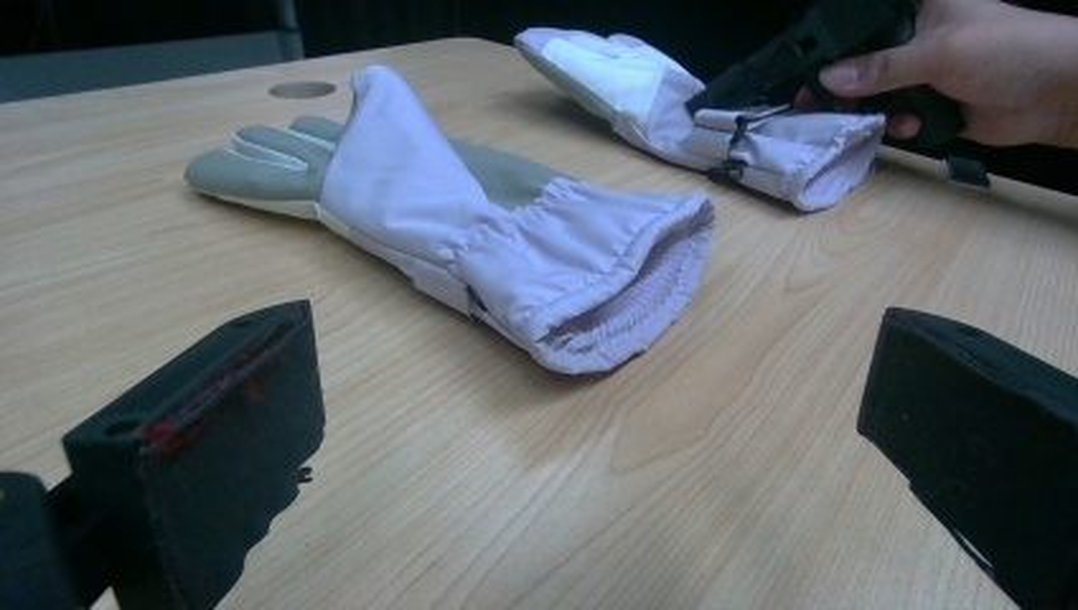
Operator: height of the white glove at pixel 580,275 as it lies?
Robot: About 5.3 cm.
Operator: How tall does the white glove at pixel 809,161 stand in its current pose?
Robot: About 5.0 cm.
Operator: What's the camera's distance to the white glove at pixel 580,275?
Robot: About 18.6 cm.
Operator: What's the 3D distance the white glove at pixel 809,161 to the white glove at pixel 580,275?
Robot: About 18.2 cm.
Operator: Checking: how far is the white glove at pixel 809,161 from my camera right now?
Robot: About 29.3 cm.
